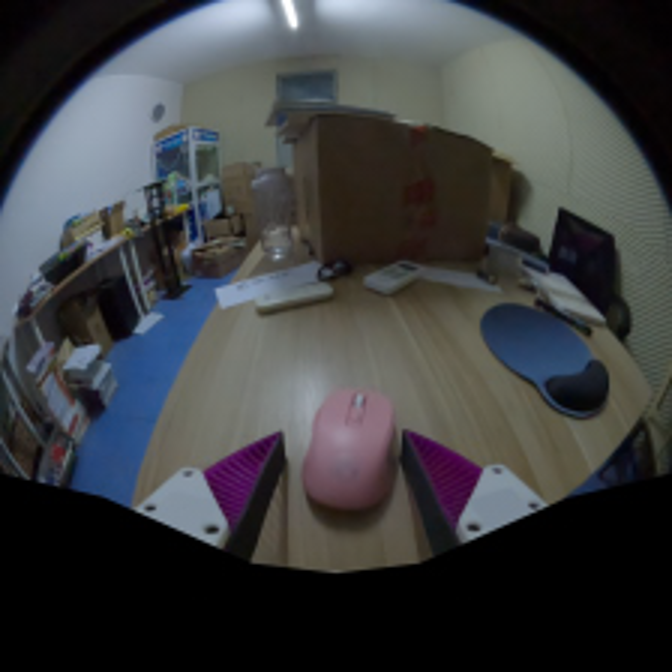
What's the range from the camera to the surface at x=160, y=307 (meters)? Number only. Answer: 1.972
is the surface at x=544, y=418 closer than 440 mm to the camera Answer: Yes
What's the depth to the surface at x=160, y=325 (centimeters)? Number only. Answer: 172.7
